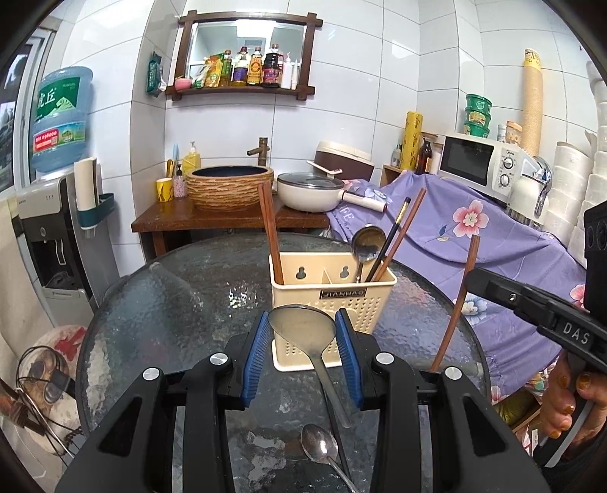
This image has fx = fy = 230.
**Is it the surface at column 332, row 412 or the surface at column 394, row 89 that's farther from the camera?**
surface at column 394, row 89

**Is it the surface at column 404, row 308 or the surface at column 399, row 65 that's farther from the camera?**
surface at column 399, row 65

**Is it the surface at column 428, row 163 or the surface at column 453, row 357 that's farther from the camera?**
surface at column 428, row 163

**Depth of the surface at column 233, row 179 from the viewer (centimetres)? Just the number.**
78.3

**In the actual world, the surface at column 453, row 357 is how far from the surface at column 332, row 412 (centimetres)? Just the number.**
25.1

